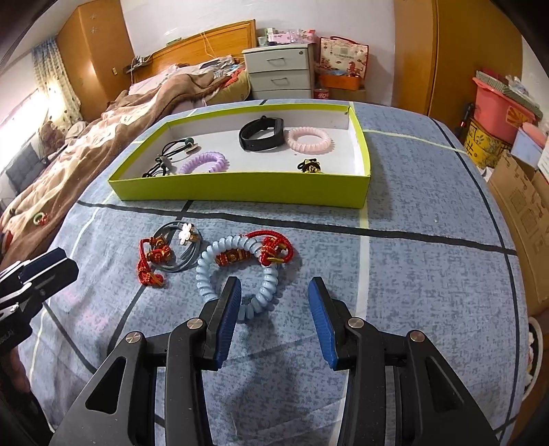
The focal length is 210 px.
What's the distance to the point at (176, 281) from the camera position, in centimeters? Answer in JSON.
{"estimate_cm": 14}
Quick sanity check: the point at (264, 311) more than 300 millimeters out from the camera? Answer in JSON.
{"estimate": false}
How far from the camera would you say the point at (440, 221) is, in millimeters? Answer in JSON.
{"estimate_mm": 137}
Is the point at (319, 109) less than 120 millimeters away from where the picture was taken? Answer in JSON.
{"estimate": false}
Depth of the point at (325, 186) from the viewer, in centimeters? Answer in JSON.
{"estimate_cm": 15}
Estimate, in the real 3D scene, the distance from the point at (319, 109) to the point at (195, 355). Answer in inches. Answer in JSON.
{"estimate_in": 11}
